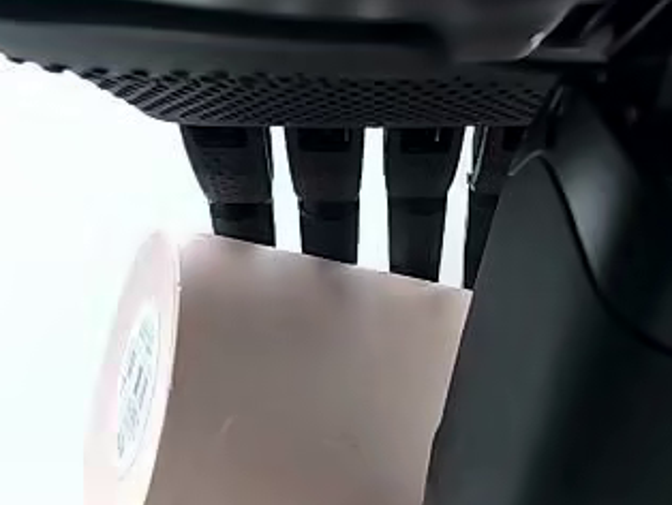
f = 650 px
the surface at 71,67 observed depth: 7.7 centimeters.
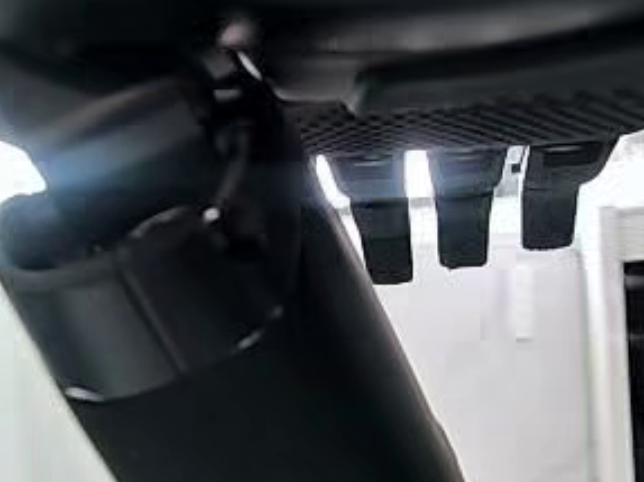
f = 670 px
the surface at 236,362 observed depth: 6.5 centimeters.
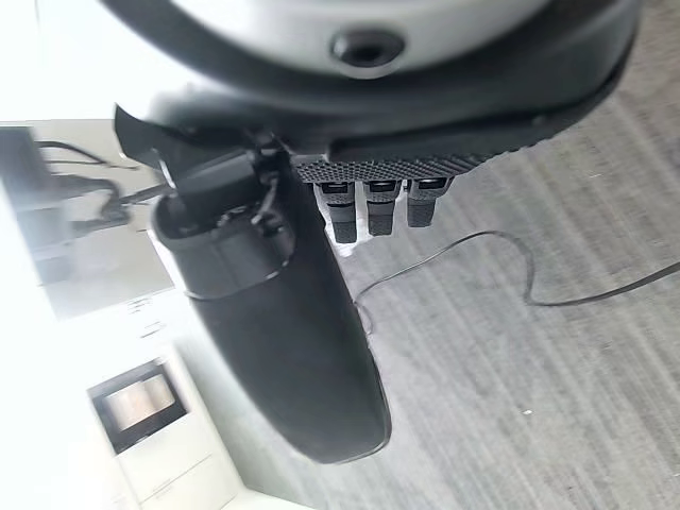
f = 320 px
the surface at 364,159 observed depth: 6.4 centimeters.
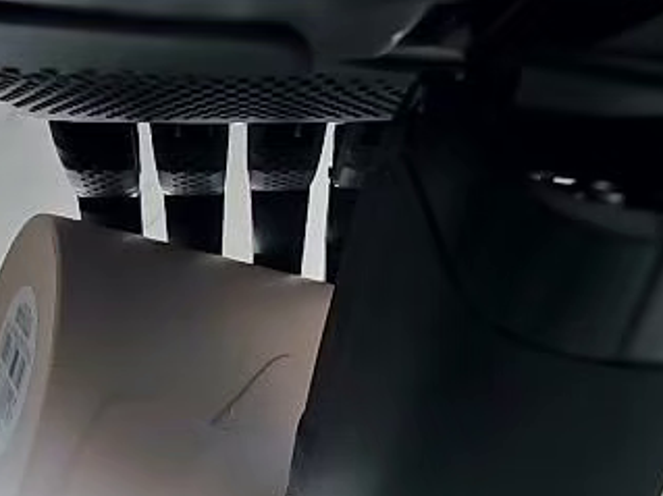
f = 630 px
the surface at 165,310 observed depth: 10.4 centimeters.
